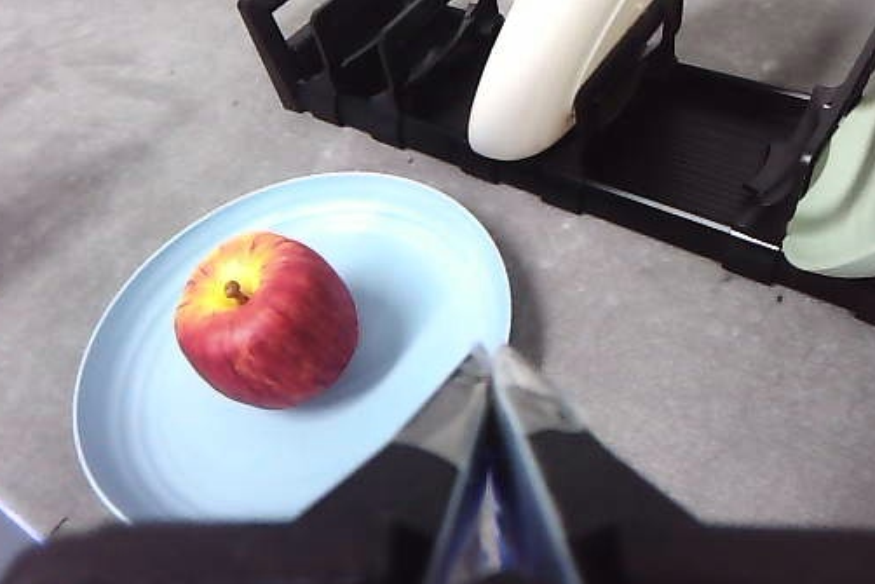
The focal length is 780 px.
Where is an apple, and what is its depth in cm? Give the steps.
Pixel: (265, 316)
Opposite edges: (204, 259), (330, 385)
Size in the image = √((330 - 204)² + (385 - 259)²) = 178 px
Physical size ≈ 7.6 cm
Distance from the camera = focal length · physical size / size in the image = 780 · 7.6 / 178 = 33.3 cm
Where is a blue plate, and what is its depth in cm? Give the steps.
Pixel: (169, 448)
Opposite edges: (100, 494), (446, 197)
Size in the image = √((446 - 100)² + (494 - 197)²) = 456 px
Physical size ≈ 20.0 cm
Distance from the camera = focal length · physical size / size in the image = 780 · 20.0 / 456 = 34.2 cm
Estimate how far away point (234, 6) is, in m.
0.608
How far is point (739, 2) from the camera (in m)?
0.510
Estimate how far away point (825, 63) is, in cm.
45.9
